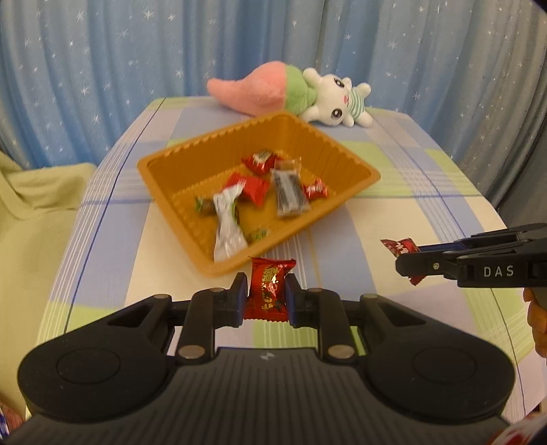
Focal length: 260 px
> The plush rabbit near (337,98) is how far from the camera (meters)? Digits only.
0.507
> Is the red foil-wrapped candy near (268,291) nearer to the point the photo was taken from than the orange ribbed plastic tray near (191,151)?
Yes
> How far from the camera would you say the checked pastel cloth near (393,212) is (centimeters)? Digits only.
37.8
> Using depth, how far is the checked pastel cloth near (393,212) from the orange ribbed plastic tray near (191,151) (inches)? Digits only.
12.9
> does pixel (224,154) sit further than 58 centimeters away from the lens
No
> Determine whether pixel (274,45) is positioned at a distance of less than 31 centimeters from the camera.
No
